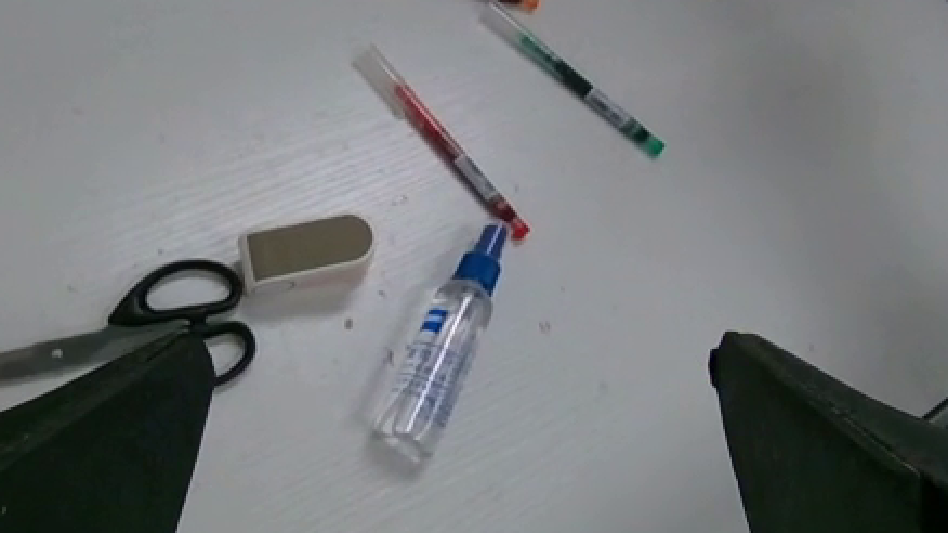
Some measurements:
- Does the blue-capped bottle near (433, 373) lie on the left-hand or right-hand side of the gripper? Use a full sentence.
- Aligning the TCP with the blue-capped bottle near (433, 373) requires a shift to the left.
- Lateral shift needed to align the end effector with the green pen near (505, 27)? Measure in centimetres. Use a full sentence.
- To be in line with the green pen near (505, 27), the fingertips should slide 1.3 centimetres to the right.
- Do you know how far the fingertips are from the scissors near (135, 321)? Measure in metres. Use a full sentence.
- The separation between the fingertips and the scissors near (135, 321) measures 0.295 metres.
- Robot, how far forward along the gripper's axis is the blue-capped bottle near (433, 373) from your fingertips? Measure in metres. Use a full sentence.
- The remaining forward travel before the fingers are even with the blue-capped bottle near (433, 373) is 0.134 metres.
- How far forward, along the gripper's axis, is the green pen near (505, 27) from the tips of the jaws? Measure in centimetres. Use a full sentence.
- The gripper's remaining advance to be level with the green pen near (505, 27) is 36.2 centimetres.
